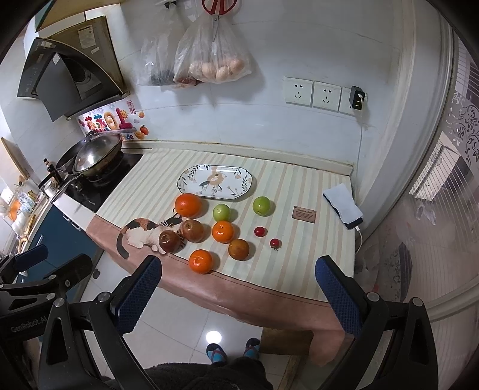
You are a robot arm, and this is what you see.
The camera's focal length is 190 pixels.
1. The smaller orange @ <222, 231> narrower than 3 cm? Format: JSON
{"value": false}
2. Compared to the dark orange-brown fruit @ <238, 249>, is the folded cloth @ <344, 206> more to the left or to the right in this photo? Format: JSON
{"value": "right"}
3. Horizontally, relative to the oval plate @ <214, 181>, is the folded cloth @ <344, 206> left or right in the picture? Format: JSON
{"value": "right"}
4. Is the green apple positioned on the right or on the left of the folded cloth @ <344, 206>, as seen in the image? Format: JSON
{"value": "left"}
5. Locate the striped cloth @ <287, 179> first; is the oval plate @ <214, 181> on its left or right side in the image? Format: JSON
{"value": "left"}
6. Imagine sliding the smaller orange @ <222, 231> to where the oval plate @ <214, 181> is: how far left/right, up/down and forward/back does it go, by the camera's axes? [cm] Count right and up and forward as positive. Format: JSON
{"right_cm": -4.5, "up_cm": 15.4, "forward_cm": 17.9}
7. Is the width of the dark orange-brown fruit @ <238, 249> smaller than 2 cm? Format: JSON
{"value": false}
